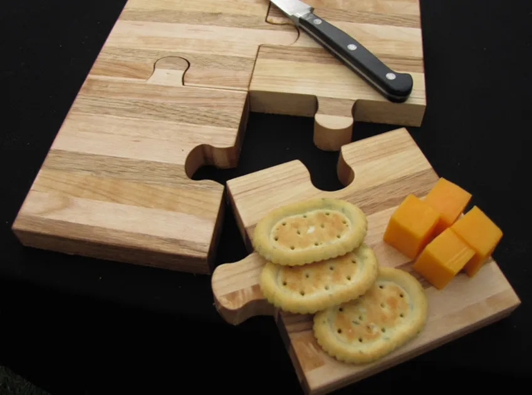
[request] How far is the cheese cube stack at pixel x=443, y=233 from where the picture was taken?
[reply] 40.4 cm
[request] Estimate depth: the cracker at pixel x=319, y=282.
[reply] 39.4 cm
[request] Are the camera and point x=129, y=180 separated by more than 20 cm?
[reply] Yep
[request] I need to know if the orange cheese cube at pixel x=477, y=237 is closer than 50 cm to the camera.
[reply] Yep
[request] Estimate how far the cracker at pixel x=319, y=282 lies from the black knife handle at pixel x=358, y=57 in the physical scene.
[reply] 17.6 cm
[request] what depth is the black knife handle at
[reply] 50.0 cm
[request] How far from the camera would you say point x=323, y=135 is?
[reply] 48.8 cm
